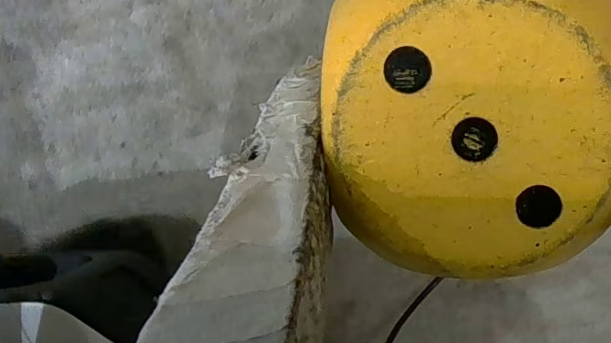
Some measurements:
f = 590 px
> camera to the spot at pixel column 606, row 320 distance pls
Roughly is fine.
~514 mm
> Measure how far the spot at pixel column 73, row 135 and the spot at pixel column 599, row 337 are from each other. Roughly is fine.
~527 mm
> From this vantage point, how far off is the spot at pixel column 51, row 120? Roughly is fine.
~605 mm
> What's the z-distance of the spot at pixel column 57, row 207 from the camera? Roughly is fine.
~624 mm
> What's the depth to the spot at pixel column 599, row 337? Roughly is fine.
~519 mm
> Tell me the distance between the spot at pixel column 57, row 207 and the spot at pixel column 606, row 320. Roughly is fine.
~530 mm
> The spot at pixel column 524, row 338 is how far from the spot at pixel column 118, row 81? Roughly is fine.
~447 mm
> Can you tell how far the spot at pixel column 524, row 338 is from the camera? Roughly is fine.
~537 mm
